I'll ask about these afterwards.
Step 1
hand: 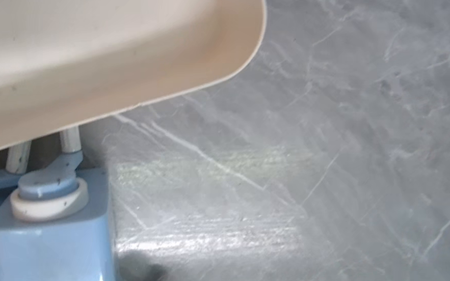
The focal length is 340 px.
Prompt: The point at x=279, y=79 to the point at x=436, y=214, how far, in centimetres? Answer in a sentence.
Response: The point at x=279, y=79 and the point at x=436, y=214 sit about 14.0 cm from each other.

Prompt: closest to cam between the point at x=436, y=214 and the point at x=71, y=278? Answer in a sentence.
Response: Between the point at x=436, y=214 and the point at x=71, y=278, the one closer to the camera is the point at x=71, y=278.

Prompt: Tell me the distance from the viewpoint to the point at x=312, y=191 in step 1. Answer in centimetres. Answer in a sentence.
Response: Seen from the camera, the point at x=312, y=191 in step 1 lies at a depth of 24.9 cm.

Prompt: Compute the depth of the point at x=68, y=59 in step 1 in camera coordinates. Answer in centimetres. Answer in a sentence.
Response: Measured from the camera, the point at x=68, y=59 in step 1 is 18.2 cm away.

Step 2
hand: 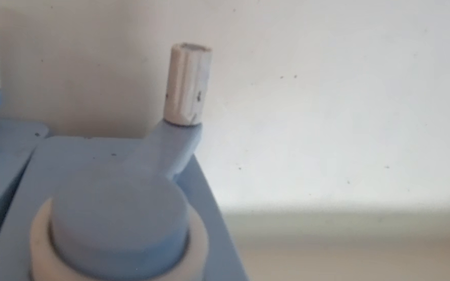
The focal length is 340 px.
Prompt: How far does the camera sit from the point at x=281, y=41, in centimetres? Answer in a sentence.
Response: Measured from the camera, the point at x=281, y=41 is 14.2 cm away.

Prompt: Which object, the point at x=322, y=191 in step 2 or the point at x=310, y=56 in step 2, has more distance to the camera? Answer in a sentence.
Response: Of the point at x=322, y=191 in step 2 and the point at x=310, y=56 in step 2, the more remote from the camera is the point at x=322, y=191 in step 2.

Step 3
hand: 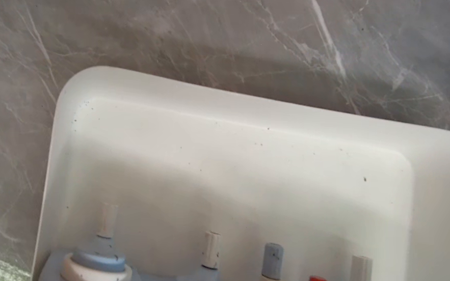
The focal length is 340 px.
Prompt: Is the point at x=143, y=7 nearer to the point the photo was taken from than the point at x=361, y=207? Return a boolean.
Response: true

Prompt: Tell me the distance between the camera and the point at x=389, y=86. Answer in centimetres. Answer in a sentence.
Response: The estimated depth of the point at x=389, y=86 from the camera is 30.3 cm.

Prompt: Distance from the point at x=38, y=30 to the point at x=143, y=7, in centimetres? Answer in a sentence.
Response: Measured point to point, the point at x=143, y=7 and the point at x=38, y=30 are 7.4 cm apart.

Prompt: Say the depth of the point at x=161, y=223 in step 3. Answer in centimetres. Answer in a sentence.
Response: Relative to the camera, the point at x=161, y=223 in step 3 sits at a depth of 22.9 cm.

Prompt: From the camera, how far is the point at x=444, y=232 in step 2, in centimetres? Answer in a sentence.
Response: The depth at the point at x=444, y=232 in step 2 is 19.0 cm.

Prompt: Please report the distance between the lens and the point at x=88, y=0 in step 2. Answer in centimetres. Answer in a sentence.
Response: The distance from the camera to the point at x=88, y=0 in step 2 is 11.8 cm.

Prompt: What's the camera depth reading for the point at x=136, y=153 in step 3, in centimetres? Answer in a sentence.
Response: From the look of it, the point at x=136, y=153 in step 3 is 22.6 cm from the camera.

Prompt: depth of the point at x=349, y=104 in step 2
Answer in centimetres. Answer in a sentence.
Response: The camera is separated from the point at x=349, y=104 in step 2 by 15.7 cm.

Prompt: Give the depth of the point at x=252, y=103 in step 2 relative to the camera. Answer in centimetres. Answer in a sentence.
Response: The point at x=252, y=103 in step 2 appears at a camera distance of 14.7 cm.

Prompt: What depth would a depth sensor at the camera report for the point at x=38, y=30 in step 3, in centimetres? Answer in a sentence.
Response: Measured from the camera, the point at x=38, y=30 in step 3 is 20.8 cm away.

